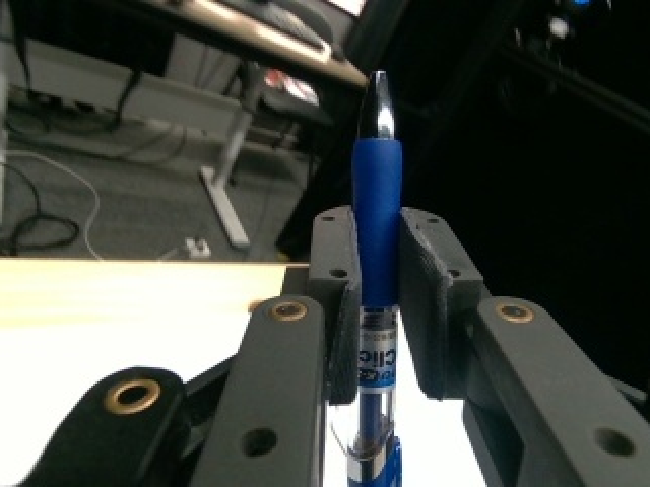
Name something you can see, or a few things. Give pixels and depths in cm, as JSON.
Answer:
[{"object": "blue pen", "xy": [376, 214], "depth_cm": 9.3}]

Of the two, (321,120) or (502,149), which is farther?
(321,120)

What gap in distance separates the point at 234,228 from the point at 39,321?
1.286 m

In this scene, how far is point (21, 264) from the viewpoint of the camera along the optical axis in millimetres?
392

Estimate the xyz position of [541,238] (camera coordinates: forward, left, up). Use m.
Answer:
(1.142, -0.576, 0.014)

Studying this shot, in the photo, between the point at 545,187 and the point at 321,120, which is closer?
the point at 545,187

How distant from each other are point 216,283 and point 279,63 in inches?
28.31

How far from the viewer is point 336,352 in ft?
0.241

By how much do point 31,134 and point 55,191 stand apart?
32.3 centimetres

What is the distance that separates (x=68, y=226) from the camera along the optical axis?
1328 mm

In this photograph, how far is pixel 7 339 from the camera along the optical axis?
316 millimetres

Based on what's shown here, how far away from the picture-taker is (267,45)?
1.011 m

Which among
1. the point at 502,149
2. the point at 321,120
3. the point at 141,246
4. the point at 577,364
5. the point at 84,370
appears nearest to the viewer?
the point at 577,364

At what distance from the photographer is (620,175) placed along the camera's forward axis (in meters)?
1.005

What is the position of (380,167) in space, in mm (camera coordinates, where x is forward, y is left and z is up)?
(90, -12, 16)

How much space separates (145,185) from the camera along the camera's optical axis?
1645 millimetres

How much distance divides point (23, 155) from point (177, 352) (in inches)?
56.65

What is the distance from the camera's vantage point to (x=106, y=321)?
0.372m
